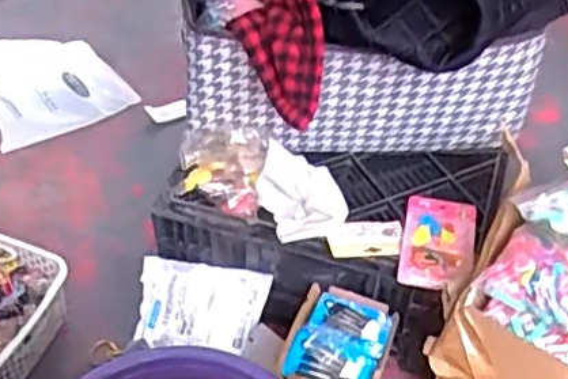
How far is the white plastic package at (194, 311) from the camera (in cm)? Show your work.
Edges: (140, 281), (267, 300)
Physical span ≈ 15.5 cm
Span in the image = √((267 - 140)² + (300 - 281)²) = 128 px
Focal length ≈ 770 px
Distance = focal length · physical span / span in the image = 770 · 15.5 / 128 = 93.2 cm
